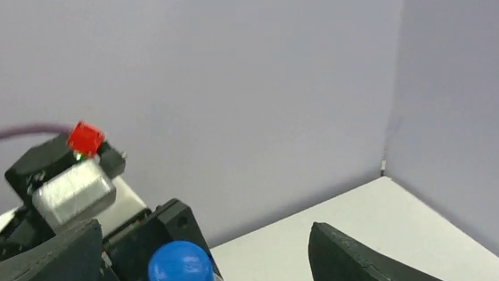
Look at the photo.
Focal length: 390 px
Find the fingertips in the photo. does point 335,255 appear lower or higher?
lower
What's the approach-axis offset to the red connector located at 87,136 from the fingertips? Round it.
roughly 9 centimeters
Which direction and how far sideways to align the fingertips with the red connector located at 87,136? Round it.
left: 7 centimeters
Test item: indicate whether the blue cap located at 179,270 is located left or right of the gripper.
left
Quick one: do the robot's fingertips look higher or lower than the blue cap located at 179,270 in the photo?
higher
